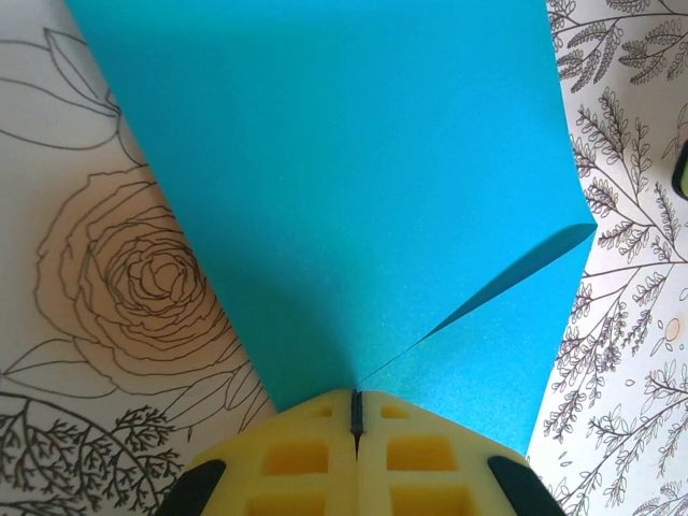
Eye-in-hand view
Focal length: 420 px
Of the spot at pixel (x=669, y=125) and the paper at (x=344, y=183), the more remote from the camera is the spot at pixel (x=669, y=125).
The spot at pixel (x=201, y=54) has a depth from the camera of 0.07 metres.
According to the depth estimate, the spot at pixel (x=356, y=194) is 0.09 metres from the camera.
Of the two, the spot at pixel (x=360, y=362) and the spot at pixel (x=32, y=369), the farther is the spot at pixel (x=360, y=362).
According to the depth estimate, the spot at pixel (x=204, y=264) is 0.07 metres from the camera.
